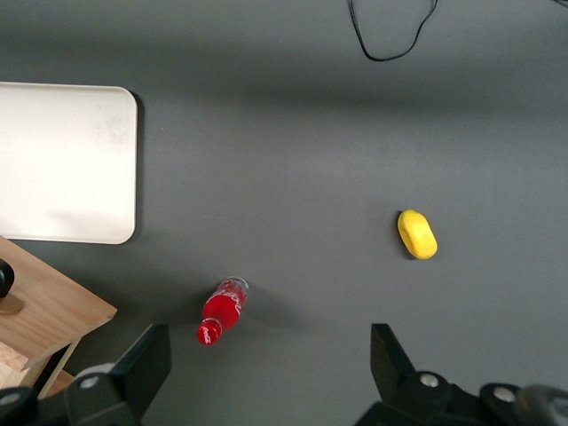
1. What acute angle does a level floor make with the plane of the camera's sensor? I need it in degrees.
Roughly 4 deg
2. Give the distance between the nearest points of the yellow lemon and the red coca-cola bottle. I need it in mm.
Roughly 268 mm
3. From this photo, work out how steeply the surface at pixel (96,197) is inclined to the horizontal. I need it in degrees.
Roughly 0 deg
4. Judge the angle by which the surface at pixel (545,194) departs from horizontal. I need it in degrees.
Roughly 0 deg
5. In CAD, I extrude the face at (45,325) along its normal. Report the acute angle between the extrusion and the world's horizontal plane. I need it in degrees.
Roughly 2 deg
